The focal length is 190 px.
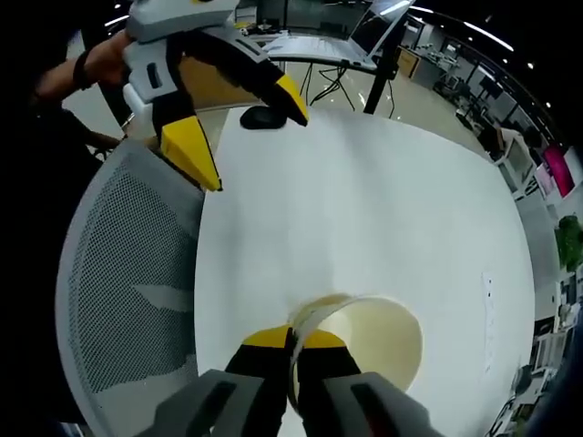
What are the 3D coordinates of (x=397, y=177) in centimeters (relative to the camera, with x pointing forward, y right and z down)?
(33.5, 21.3, -11.2)

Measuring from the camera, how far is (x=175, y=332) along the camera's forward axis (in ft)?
0.74

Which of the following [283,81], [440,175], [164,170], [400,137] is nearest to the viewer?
[283,81]

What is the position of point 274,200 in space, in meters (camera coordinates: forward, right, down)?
(0.291, -0.028, -0.050)

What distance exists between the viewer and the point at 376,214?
0.30m

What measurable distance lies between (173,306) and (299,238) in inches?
8.59

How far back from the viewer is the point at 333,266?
0.849ft

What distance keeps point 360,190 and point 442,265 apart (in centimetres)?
21.3

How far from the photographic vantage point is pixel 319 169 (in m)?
0.32

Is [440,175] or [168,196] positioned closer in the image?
[168,196]

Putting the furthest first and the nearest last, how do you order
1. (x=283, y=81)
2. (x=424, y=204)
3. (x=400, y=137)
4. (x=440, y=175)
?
1. (x=400, y=137)
2. (x=440, y=175)
3. (x=424, y=204)
4. (x=283, y=81)

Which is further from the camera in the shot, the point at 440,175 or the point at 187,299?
the point at 440,175

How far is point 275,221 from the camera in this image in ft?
0.91

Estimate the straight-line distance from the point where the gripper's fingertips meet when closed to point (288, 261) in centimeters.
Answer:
13.2

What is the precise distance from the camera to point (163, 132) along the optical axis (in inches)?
2.98

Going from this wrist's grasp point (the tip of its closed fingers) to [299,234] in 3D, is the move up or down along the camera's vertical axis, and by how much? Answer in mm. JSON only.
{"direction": "up", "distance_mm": 53}

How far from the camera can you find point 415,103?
1.93 meters

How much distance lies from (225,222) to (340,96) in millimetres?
2140

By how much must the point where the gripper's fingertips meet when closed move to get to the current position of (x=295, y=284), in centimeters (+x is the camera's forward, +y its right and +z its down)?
(11.9, -0.8, 1.3)

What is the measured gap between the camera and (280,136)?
35.0 centimetres

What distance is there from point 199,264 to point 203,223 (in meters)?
0.06

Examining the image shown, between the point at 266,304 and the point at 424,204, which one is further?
the point at 424,204

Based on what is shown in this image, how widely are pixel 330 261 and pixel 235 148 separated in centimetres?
26.8

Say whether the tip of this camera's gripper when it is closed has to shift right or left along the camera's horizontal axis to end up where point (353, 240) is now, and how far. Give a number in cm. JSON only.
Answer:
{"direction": "right", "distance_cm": 8.0}

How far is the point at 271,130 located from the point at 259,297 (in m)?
0.32

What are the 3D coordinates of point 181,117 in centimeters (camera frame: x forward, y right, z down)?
(8.0, -6.2, -6.5)

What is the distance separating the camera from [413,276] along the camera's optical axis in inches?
10.27
